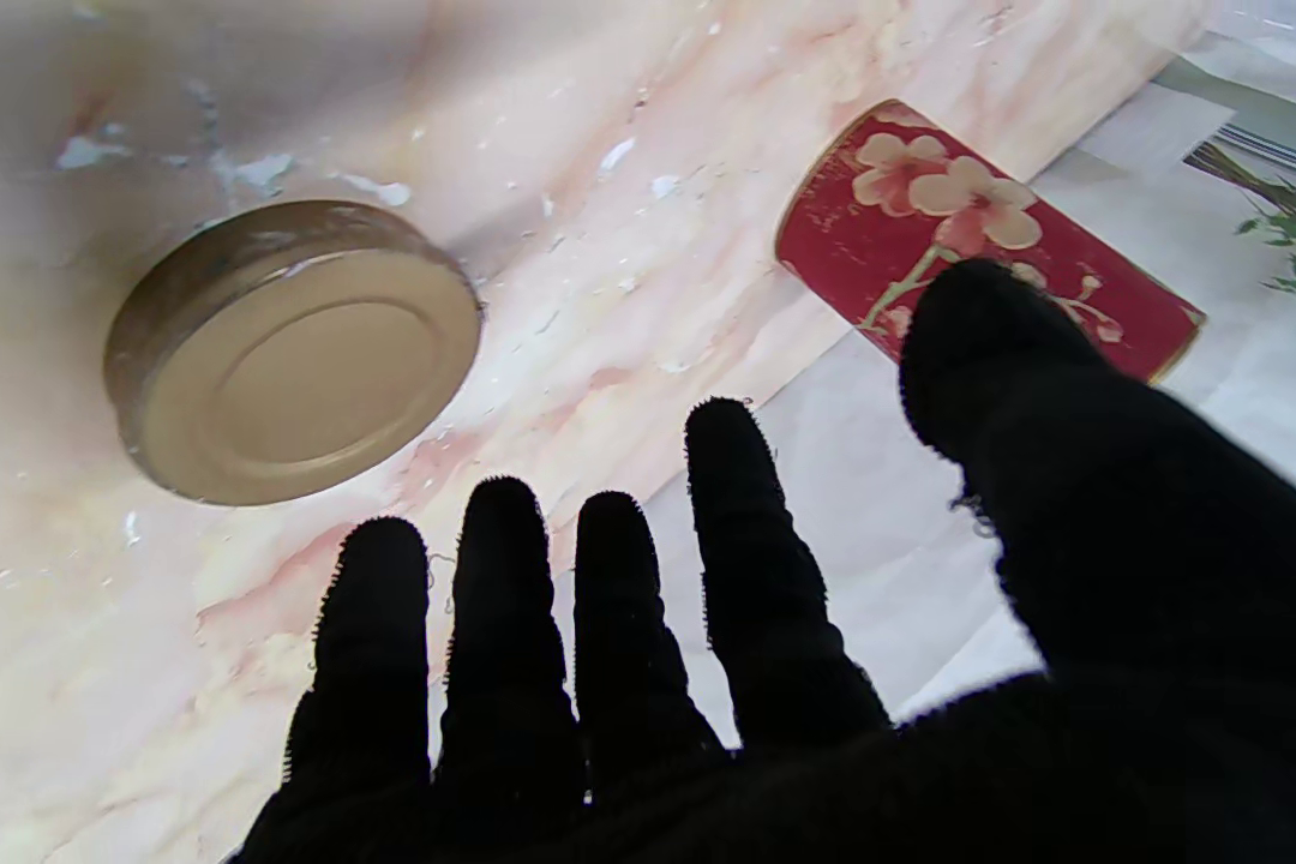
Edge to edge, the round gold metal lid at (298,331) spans 8 cm.
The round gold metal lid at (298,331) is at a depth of 15 cm.
